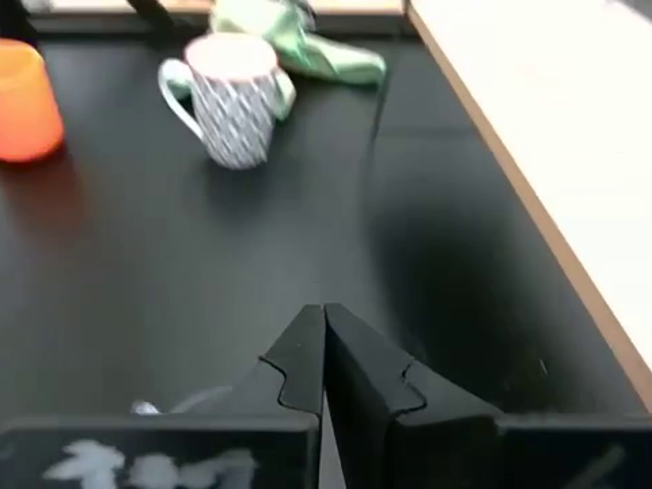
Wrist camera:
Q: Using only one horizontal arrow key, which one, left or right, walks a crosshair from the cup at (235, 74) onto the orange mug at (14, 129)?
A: left
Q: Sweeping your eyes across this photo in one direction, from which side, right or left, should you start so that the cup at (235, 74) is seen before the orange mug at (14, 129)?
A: right
